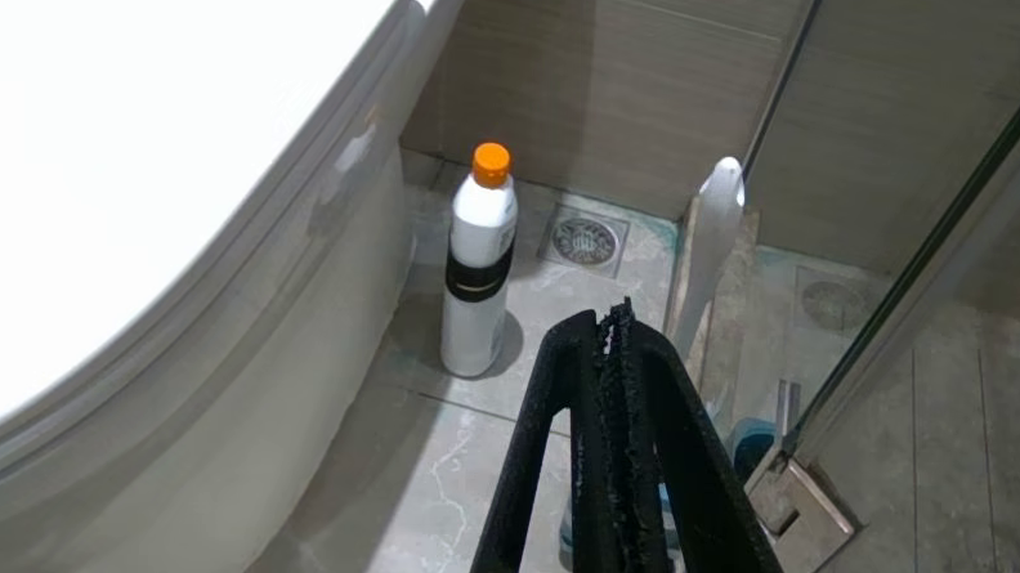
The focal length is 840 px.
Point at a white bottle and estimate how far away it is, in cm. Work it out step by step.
Pixel: (479, 265)
Endpoints: (447, 256), (511, 263)
Size in the image = √((511 − 447)² + (263 − 256)²) = 64 px
True size ≈ 5.8 cm
Distance = focal length × true size ÷ size in the image = 840 × 5.8 ÷ 64 = 76.1 cm
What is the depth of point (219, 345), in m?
0.45
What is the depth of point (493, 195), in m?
0.72
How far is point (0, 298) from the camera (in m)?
0.37
